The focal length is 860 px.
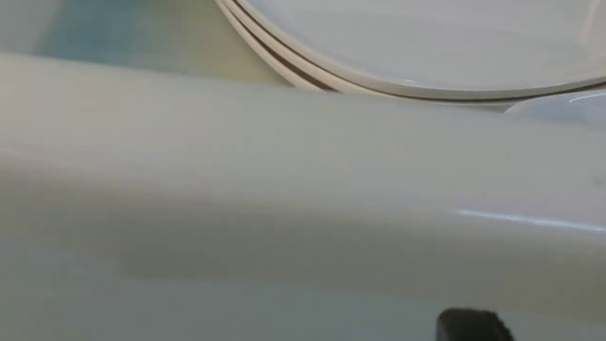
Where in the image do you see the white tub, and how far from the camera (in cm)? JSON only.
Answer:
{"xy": [220, 173], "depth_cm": 10.0}

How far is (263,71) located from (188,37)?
0.052m

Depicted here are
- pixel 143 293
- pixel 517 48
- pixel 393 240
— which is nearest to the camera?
pixel 393 240

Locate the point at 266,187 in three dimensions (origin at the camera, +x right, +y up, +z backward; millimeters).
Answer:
(-4, -2, -99)

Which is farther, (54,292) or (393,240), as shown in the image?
(54,292)

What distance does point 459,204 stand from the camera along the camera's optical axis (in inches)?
3.93

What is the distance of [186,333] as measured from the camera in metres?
0.144

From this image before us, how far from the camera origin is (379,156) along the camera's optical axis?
0.104 metres

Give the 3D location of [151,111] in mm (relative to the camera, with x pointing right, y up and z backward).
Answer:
(-19, 7, -106)

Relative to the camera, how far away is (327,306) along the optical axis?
0.131m

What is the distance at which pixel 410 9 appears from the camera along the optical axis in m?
0.406

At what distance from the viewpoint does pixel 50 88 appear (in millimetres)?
108

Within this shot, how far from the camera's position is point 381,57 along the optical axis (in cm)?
36.8

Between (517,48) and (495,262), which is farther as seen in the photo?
(517,48)

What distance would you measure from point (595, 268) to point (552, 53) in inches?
11.99

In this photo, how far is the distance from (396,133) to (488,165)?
0.46 inches

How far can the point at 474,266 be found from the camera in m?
0.102

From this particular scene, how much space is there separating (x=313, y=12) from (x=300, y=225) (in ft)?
0.986
